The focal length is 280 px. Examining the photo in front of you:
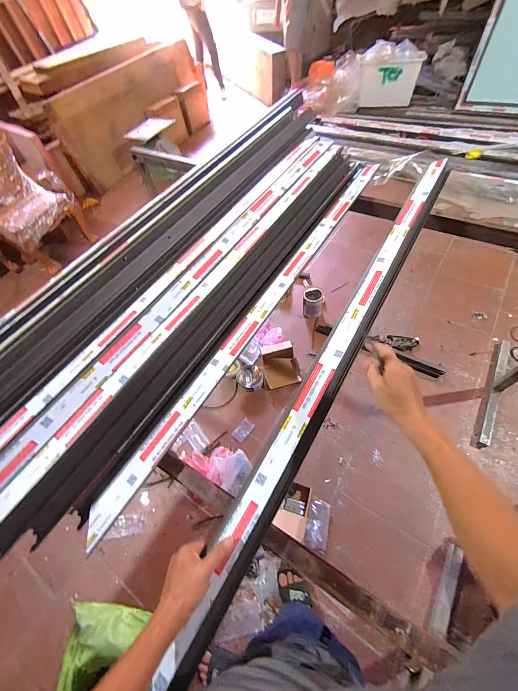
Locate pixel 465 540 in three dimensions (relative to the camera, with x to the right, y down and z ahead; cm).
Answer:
(27.1, 25.6, 37.1)

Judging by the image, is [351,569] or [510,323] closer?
[351,569]

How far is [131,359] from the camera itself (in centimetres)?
62.4

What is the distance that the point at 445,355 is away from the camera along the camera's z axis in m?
1.60

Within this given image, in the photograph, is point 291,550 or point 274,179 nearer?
point 291,550

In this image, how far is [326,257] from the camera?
2.04m

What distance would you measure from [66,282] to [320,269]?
1.60 m

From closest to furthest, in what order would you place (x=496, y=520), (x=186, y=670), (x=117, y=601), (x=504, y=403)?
1. (x=496, y=520)
2. (x=186, y=670)
3. (x=117, y=601)
4. (x=504, y=403)

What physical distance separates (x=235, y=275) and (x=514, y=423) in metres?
1.55

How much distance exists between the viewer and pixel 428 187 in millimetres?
860

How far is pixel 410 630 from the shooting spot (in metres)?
0.45

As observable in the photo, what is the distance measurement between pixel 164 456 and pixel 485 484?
55.5 cm

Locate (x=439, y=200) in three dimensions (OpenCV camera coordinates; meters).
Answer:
(1.436, -1.153, 2.248)

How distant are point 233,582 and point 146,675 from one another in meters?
0.16

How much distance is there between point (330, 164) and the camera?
39.40 inches

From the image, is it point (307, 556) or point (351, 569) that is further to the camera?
point (351, 569)

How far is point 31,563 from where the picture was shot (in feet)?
3.99

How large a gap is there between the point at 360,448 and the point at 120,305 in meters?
1.22

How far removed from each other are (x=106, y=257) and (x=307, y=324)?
1.22m

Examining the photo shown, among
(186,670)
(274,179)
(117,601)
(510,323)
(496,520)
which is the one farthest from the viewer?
(510,323)

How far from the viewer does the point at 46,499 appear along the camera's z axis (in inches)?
20.03

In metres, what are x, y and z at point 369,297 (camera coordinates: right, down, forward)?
(0.270, -0.116, 0.690)

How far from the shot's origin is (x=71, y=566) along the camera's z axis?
1211 mm
